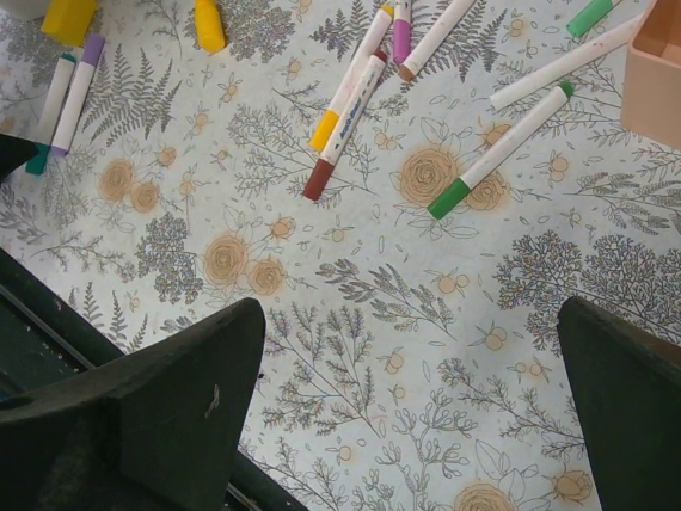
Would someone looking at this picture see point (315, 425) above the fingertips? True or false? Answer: false
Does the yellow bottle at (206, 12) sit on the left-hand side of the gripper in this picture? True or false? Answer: true
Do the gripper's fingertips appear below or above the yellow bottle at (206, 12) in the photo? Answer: below
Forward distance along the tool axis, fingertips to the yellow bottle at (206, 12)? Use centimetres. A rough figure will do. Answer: 35 centimetres
